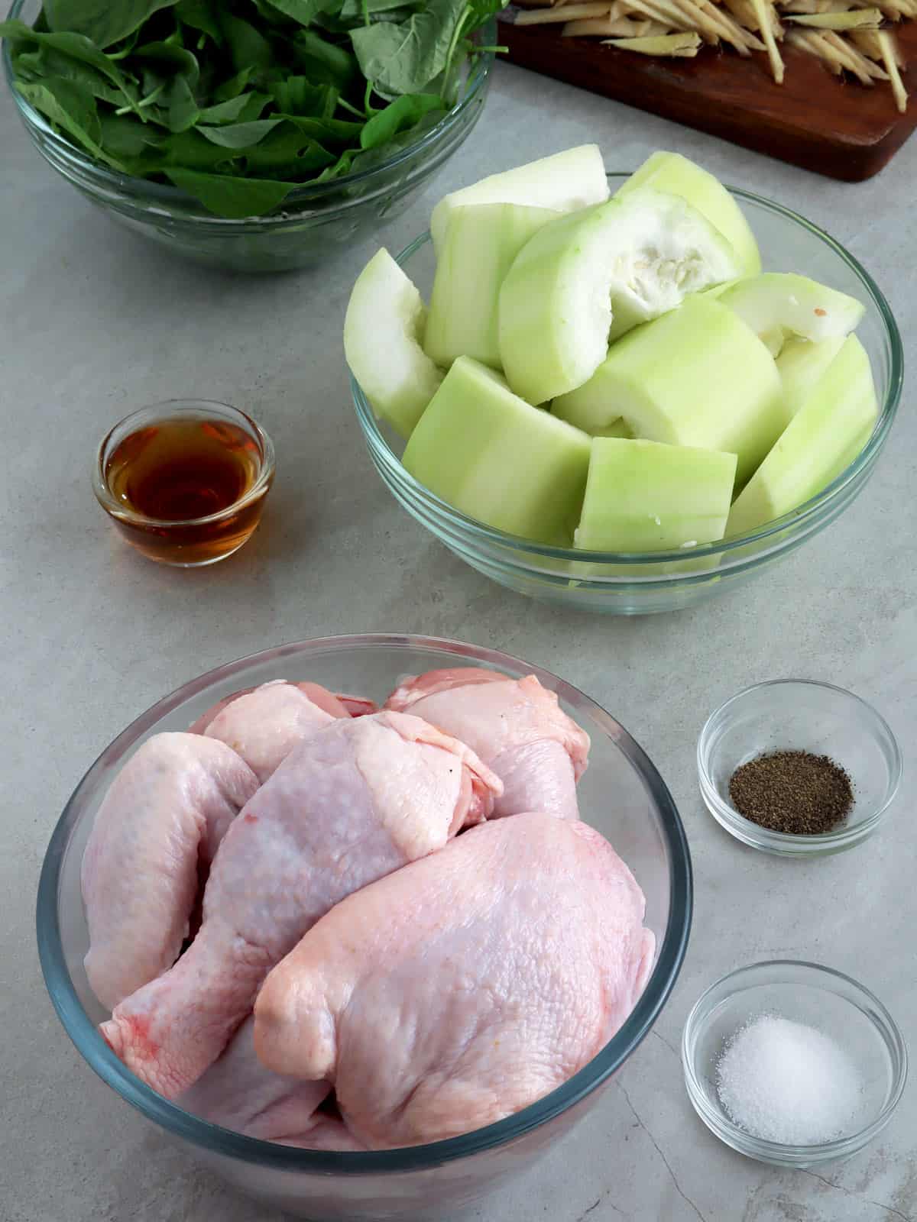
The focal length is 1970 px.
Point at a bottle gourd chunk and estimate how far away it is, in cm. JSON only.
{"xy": [601, 285], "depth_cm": 72.5}
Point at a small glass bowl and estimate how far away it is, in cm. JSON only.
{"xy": [808, 1008], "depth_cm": 66.9}
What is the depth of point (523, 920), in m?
0.57
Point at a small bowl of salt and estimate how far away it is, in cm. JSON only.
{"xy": [794, 1062], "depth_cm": 65.4}
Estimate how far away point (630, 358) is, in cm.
72.0
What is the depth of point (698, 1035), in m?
0.66
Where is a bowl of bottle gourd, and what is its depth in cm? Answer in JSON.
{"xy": [629, 400], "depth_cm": 71.9}
